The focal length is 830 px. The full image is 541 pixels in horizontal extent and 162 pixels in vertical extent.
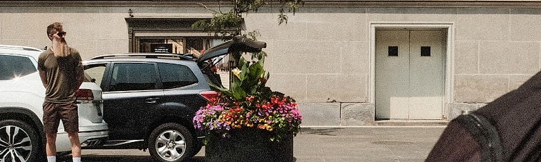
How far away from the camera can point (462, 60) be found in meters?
20.9

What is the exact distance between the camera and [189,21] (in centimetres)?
2077

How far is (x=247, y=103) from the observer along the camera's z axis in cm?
891

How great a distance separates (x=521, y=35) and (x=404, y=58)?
9.82ft

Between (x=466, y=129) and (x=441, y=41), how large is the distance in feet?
67.3

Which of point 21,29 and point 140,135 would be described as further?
point 21,29

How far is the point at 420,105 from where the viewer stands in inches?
843

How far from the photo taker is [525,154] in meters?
1.24

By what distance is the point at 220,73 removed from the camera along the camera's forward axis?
2057 centimetres

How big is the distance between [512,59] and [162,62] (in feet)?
35.7

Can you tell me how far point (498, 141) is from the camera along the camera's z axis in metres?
1.24

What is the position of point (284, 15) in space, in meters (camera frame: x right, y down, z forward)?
(0.33, -1.55, 19.58)

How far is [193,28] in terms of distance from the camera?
19.2m

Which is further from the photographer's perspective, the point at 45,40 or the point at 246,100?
the point at 45,40

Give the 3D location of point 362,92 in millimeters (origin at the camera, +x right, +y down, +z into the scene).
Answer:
(2328, 297, 20872)

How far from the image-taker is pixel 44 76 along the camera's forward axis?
37.8ft

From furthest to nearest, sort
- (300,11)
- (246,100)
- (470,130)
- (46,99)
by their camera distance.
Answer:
(300,11)
(46,99)
(246,100)
(470,130)

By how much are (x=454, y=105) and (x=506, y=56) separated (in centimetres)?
178

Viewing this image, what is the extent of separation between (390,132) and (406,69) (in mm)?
2714

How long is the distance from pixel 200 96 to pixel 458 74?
32.3ft

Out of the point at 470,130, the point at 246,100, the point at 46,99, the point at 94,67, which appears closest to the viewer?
the point at 470,130

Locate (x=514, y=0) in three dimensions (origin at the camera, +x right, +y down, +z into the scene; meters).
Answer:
(6.08, -2.01, 20.48)

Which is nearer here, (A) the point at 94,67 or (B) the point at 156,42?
(A) the point at 94,67
